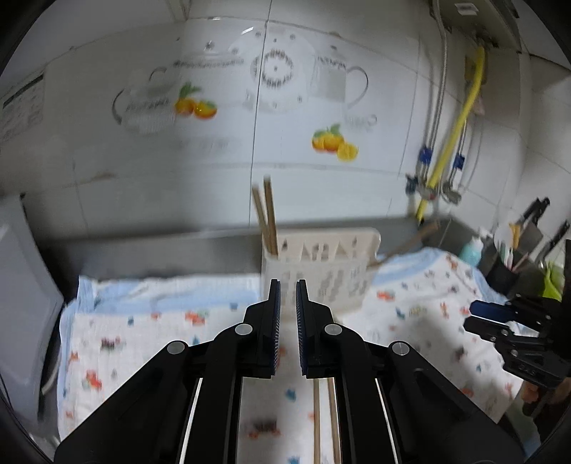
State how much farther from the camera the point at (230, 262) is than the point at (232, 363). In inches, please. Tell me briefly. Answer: About 13.1 inches.
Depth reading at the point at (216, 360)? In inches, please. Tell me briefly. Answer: Maybe 2.4 inches.
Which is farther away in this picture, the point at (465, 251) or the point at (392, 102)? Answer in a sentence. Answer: The point at (465, 251) is further away.
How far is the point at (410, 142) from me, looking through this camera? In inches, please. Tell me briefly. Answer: Close to 16.3 inches.
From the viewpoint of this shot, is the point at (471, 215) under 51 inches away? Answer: Yep
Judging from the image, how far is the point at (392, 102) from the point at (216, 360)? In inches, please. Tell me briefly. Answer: Approximately 18.9 inches.
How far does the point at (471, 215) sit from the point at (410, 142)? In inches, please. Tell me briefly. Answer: Just about 14.1 inches.
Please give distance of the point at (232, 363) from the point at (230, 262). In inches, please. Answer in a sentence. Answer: That's roughly 13.5 inches.
